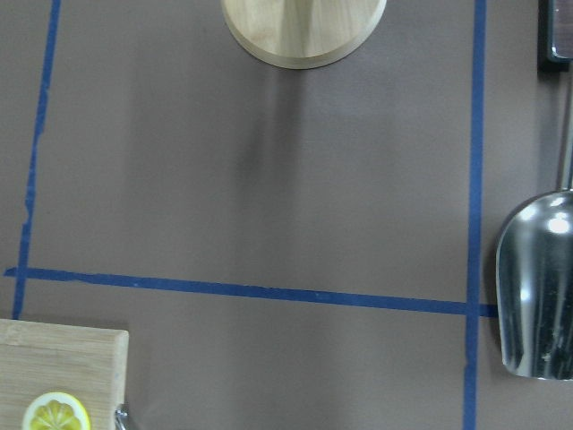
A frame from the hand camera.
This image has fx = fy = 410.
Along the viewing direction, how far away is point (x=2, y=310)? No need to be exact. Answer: Somewhere near 385 millimeters.
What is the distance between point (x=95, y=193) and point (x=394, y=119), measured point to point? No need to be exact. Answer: roughly 280 millimeters
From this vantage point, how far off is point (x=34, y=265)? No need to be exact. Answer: Roughly 386 millimeters from the viewpoint.
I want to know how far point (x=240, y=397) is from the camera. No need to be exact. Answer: 353 millimeters from the camera.
